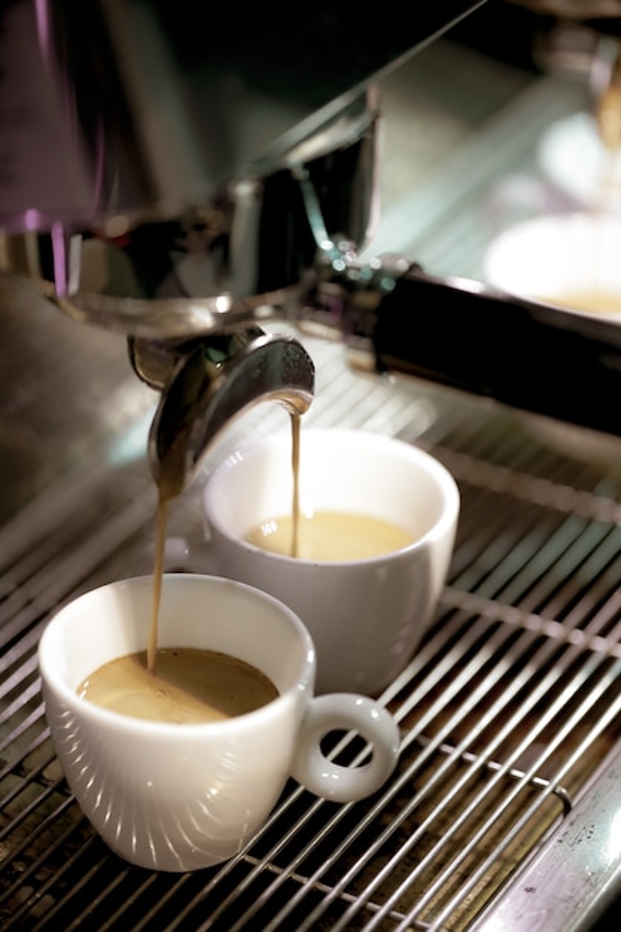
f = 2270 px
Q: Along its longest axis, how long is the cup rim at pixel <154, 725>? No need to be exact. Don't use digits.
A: Sixty-three millimetres
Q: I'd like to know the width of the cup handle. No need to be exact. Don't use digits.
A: Twenty-five millimetres
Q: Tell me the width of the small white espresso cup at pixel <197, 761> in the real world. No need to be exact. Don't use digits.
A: Seventy millimetres
